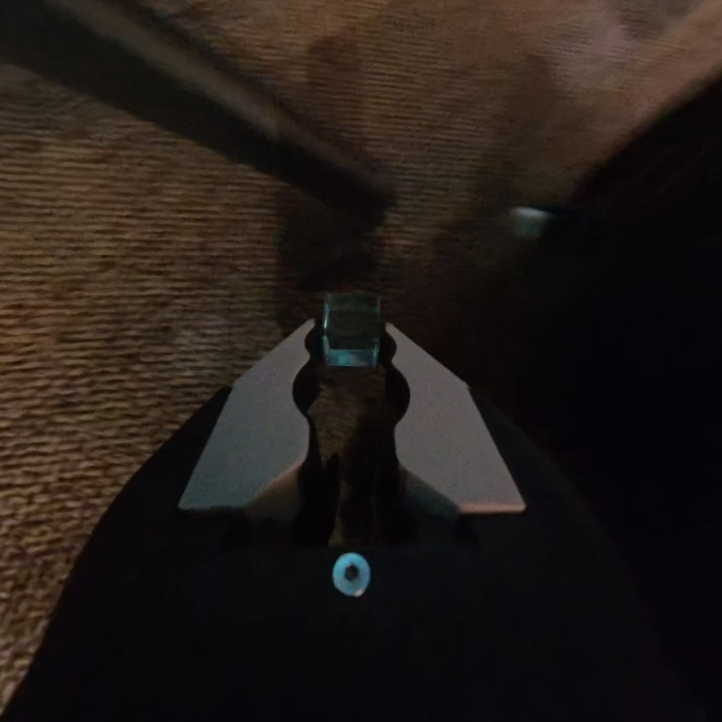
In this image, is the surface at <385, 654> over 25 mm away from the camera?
yes
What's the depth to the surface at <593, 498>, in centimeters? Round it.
17 cm
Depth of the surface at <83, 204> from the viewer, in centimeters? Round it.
23 cm
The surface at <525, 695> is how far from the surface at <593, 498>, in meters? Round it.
0.17 m
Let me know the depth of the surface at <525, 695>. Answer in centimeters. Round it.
4 cm
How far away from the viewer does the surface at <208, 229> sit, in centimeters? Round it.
24 cm
